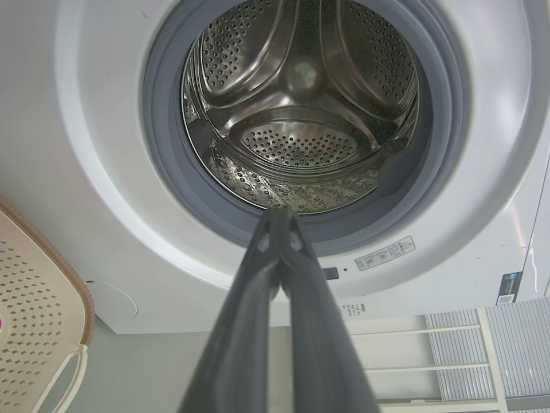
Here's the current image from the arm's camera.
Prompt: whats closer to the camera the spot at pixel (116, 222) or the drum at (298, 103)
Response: the spot at pixel (116, 222)

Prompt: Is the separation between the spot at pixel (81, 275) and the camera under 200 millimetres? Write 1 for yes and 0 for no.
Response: 0

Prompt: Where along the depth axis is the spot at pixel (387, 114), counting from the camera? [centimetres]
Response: around 65.0 centimetres

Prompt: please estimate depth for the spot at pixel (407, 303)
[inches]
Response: around 16.1 inches

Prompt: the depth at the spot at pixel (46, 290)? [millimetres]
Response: around 399 millimetres

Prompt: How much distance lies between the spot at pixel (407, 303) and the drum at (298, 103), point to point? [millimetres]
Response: around 481 millimetres

